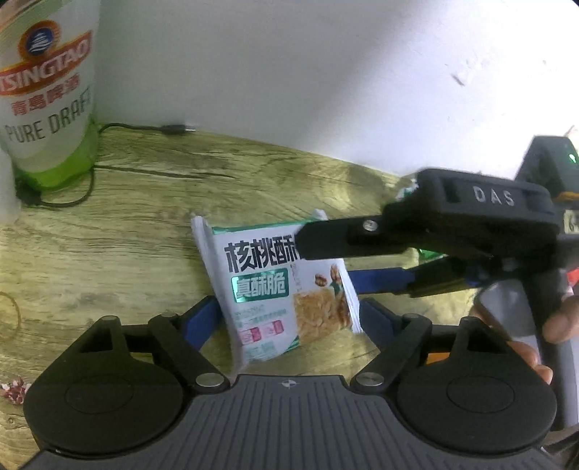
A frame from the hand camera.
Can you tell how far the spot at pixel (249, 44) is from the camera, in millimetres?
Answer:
I'd estimate 125 mm.
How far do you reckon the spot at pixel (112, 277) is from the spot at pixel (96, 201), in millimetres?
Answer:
approx 51 mm
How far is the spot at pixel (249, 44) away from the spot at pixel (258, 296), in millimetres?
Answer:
I get 143 mm.
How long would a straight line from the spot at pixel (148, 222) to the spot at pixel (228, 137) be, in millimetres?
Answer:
Straight line: 95 mm.
